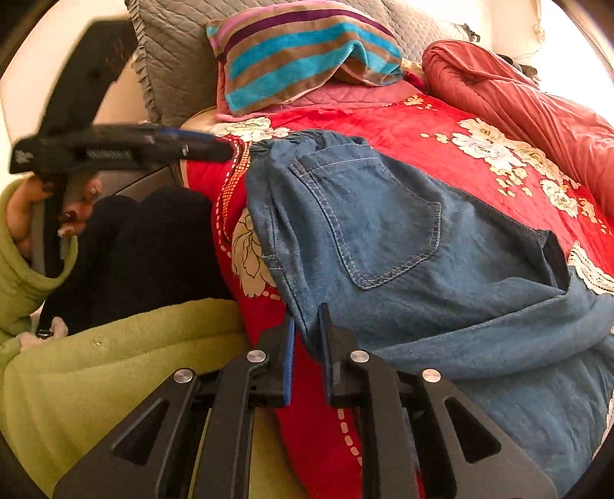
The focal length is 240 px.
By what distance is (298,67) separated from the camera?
1.405 feet

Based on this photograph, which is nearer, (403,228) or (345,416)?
(345,416)

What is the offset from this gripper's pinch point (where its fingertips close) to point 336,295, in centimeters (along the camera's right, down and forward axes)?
(1.6, -1.3, 0.0)

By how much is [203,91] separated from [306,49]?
36.3 centimetres

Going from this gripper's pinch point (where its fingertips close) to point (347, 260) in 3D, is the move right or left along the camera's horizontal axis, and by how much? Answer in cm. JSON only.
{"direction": "right", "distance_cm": 2.5}

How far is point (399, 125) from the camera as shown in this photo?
0.383 m

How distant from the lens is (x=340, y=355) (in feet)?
0.258

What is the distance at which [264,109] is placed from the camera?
1.579 feet

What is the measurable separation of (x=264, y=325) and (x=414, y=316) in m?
0.098

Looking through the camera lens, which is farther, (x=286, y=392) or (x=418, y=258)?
(x=418, y=258)

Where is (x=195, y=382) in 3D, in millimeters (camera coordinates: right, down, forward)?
(-35, 41, 61)

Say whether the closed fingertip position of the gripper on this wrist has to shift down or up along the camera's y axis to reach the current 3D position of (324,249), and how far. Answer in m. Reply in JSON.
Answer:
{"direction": "up", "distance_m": 0.038}

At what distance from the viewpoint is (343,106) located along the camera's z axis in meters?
0.536

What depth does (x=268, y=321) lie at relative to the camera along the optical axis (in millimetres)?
156

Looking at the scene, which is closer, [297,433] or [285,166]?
[297,433]

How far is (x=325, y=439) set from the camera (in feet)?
0.337

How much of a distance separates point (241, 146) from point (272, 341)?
321mm

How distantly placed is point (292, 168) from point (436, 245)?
0.384ft

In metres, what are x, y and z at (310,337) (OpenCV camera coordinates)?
(0.003, 0.041, 0.111)

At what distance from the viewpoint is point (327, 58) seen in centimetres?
42.4

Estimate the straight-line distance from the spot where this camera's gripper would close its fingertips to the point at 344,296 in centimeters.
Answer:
2.4

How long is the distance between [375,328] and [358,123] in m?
0.400

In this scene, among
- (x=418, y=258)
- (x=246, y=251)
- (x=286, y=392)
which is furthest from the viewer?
(x=246, y=251)

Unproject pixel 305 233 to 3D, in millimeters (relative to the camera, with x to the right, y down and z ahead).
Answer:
(0, -12, 144)

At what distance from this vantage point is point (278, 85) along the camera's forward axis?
1.472 feet

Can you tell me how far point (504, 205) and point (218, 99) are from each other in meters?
0.680

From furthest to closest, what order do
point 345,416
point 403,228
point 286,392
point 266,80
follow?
point 266,80 → point 403,228 → point 345,416 → point 286,392
